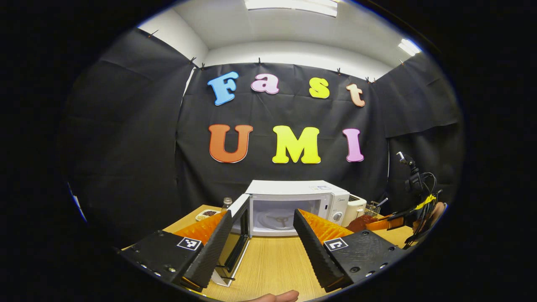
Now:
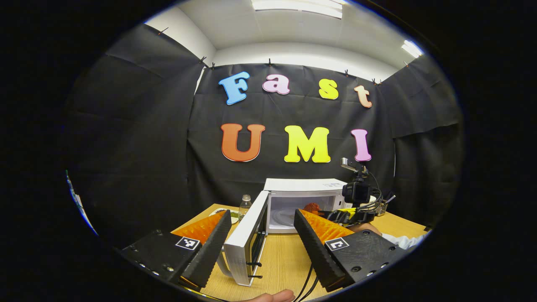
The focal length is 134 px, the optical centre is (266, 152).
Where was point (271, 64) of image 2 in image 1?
[260, 64]
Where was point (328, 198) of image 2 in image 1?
[314, 201]
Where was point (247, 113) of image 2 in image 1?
[235, 113]
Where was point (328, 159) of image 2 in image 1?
[318, 160]
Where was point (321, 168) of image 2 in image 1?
[311, 169]
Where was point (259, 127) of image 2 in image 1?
[247, 127]
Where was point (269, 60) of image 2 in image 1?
[259, 59]
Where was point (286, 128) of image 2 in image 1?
[274, 128]
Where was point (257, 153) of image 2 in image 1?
[244, 154]
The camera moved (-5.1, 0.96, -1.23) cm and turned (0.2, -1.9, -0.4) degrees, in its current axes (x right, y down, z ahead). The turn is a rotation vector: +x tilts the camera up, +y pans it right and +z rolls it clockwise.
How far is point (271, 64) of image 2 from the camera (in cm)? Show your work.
In image 1: (260, 64)
Lens distortion: too large to triangulate
Depth by eye ≈ 96.0 cm
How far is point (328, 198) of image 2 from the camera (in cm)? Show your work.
In image 1: (314, 201)
Lens distortion: too large to triangulate
Depth by eye ≈ 46.4 cm
